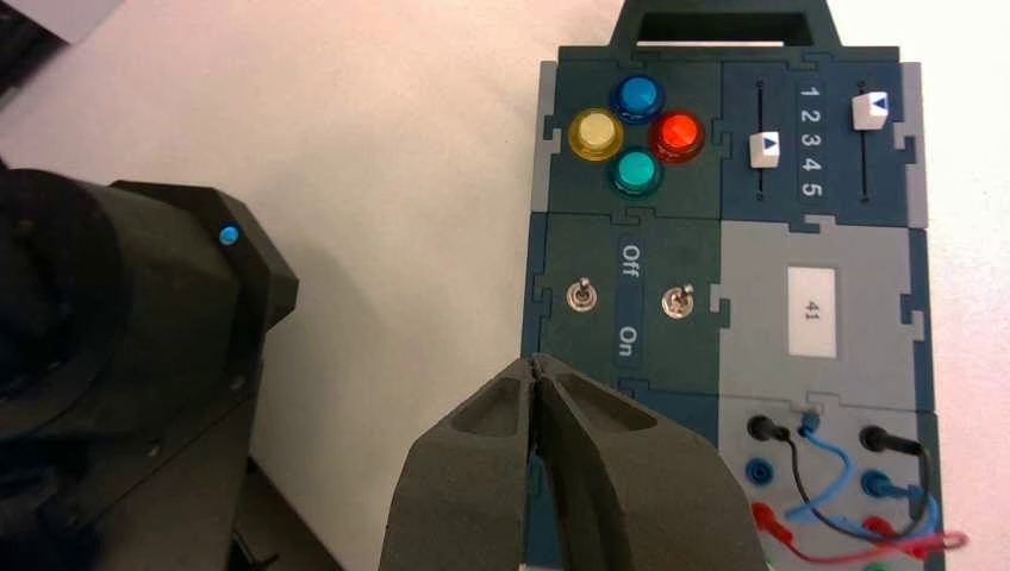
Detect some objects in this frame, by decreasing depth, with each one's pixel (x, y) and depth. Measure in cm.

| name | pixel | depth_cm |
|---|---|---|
| control panel task board | [727, 234] | 29.0 |
| blue cable | [802, 512] | 25.9 |
| blue cable | [931, 522] | 25.2 |

